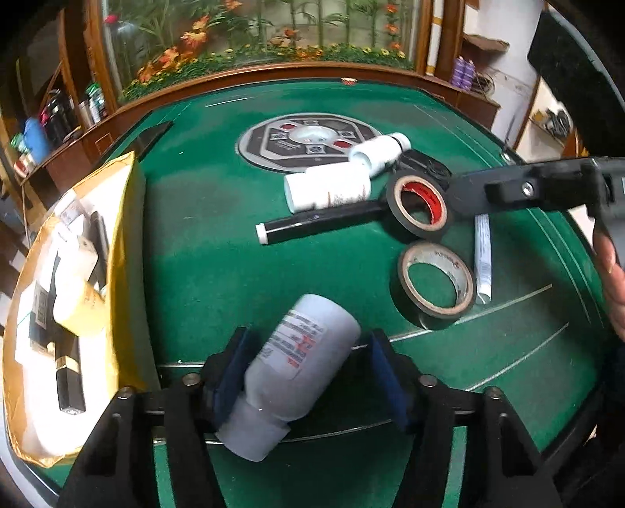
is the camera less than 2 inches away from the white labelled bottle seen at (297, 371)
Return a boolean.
False
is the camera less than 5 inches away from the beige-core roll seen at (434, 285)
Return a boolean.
False
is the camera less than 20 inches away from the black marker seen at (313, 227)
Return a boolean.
True
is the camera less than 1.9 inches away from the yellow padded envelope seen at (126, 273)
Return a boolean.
False
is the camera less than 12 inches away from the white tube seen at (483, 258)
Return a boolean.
True
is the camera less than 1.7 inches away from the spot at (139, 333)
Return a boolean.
False
